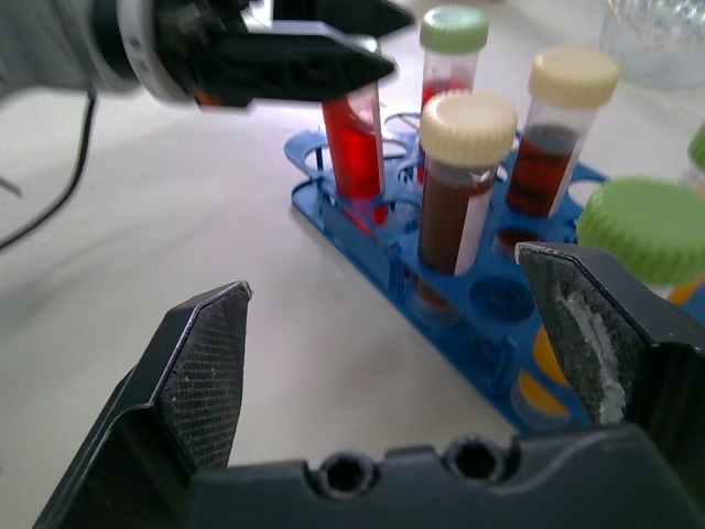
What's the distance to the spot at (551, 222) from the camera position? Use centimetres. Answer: Looks like 22.0 centimetres.
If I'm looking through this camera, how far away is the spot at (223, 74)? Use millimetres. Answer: I'd say 164 millimetres.
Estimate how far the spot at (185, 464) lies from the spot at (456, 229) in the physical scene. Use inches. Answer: It's about 5.5 inches.
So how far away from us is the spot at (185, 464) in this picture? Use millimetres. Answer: Around 66 millimetres.
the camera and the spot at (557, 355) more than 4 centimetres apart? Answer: Yes.
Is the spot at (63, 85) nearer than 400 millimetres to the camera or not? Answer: Yes.
